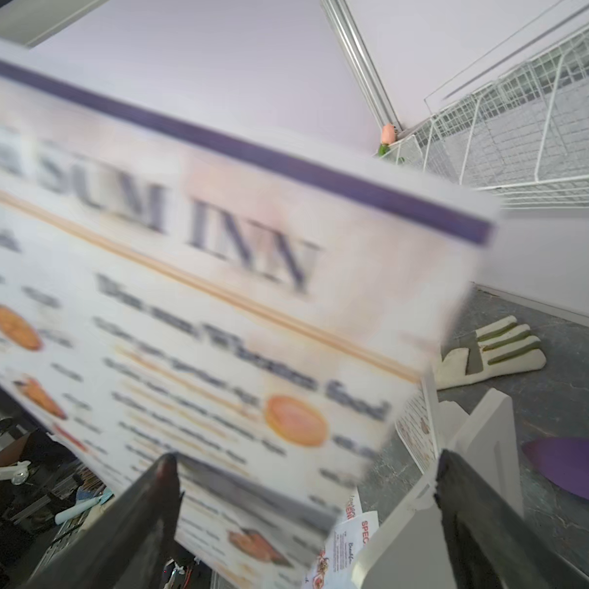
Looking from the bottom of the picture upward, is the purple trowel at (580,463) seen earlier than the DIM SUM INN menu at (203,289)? Yes.
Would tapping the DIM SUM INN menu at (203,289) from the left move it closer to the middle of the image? Yes.
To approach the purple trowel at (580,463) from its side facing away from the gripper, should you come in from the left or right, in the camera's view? Right.
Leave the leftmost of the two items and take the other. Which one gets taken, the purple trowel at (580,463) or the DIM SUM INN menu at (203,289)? The purple trowel.
